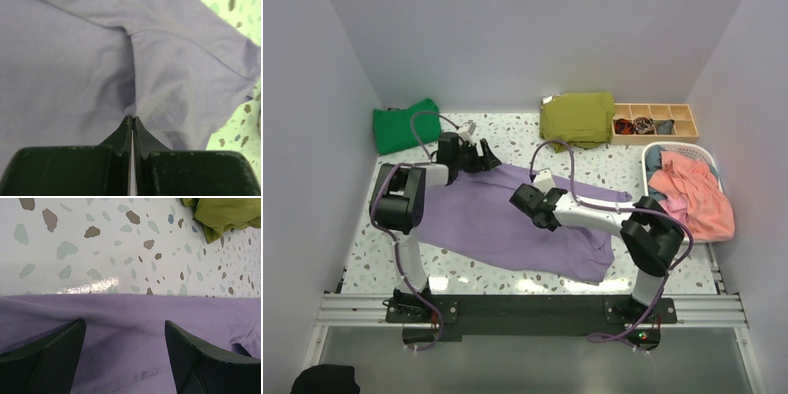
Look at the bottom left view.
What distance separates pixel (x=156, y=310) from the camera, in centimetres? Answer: 20.3
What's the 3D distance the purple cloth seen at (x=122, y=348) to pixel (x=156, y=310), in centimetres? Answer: 6.5
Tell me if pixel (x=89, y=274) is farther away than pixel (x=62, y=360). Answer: Yes
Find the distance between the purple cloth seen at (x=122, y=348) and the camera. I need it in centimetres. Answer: 17.1
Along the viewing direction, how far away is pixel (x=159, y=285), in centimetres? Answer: 21.3
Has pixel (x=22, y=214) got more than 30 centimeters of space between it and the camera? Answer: No
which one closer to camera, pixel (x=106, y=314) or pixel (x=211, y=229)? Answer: pixel (x=106, y=314)
